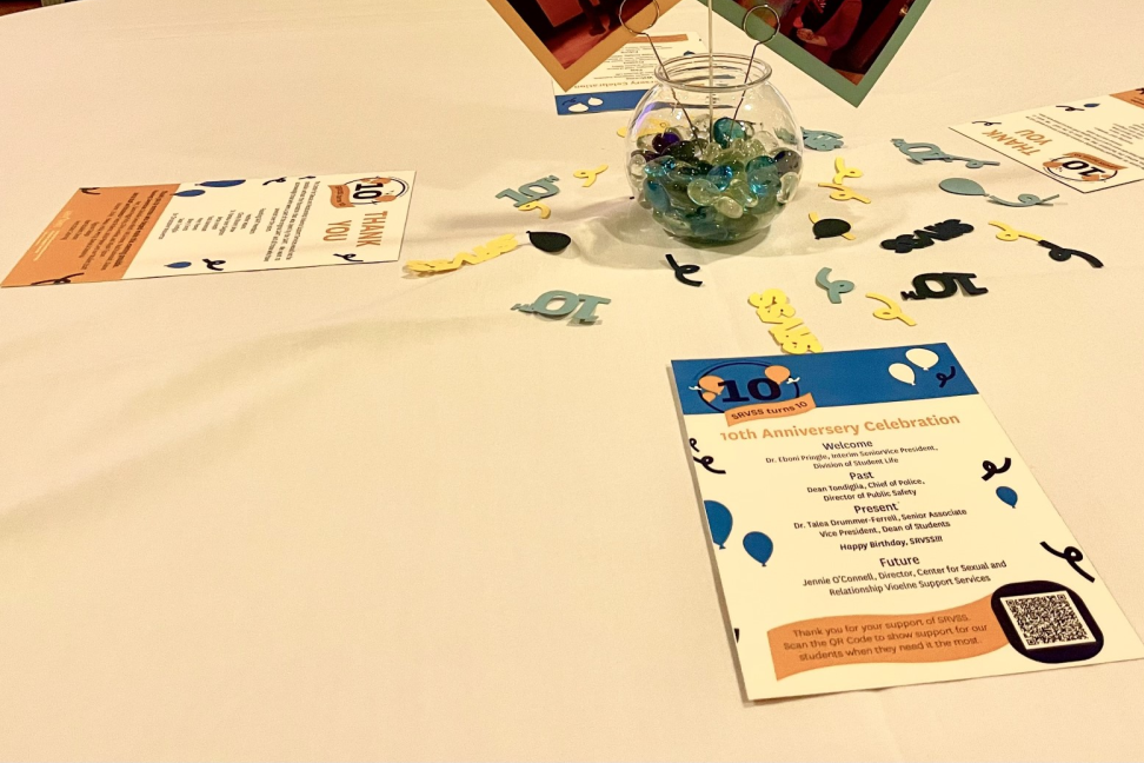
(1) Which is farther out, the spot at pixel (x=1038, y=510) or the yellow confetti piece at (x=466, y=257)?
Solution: That would be the yellow confetti piece at (x=466, y=257).
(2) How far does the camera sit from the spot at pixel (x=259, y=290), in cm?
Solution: Depth: 82.6cm.
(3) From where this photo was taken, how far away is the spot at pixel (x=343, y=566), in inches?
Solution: Roughly 25.8in from the viewpoint.
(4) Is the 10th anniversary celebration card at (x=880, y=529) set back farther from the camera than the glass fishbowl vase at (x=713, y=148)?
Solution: nope
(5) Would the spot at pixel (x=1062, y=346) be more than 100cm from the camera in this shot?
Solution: nope
